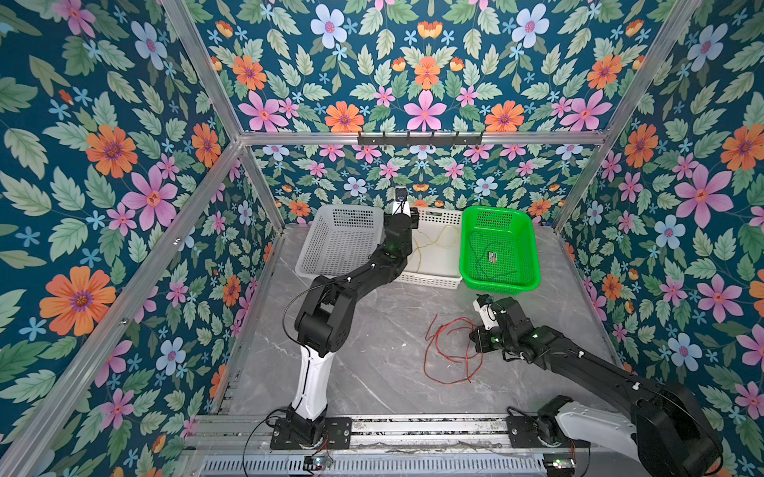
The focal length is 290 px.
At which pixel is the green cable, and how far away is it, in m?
(478, 262), 1.094 m
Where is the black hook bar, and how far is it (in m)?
(384, 140), 0.934 m
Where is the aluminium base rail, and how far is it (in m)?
(205, 434), 0.767 m
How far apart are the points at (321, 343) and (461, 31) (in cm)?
80.3
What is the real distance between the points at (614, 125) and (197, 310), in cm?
134.5
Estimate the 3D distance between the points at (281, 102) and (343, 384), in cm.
84.9
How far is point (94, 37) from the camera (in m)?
0.532
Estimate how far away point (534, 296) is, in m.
1.015
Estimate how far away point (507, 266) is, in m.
1.091
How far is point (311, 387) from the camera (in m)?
0.601
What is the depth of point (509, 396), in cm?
81.5
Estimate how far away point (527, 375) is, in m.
0.847
